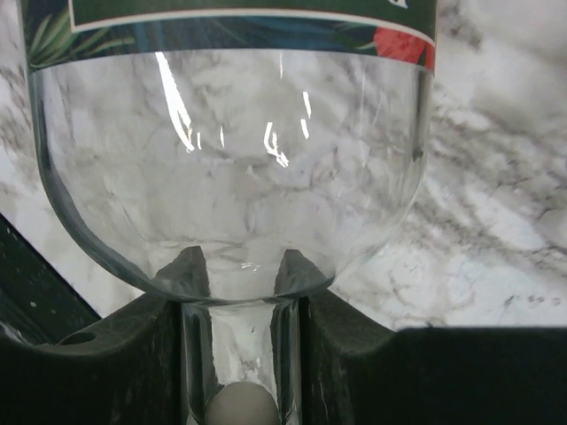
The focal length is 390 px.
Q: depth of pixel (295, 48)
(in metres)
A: 0.066 m
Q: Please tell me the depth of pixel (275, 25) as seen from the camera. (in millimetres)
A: 64 mm
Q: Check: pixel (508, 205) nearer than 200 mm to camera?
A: Nope
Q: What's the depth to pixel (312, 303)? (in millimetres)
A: 97 mm
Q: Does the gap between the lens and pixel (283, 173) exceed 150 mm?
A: Nope
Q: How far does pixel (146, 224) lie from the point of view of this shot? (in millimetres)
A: 73 mm
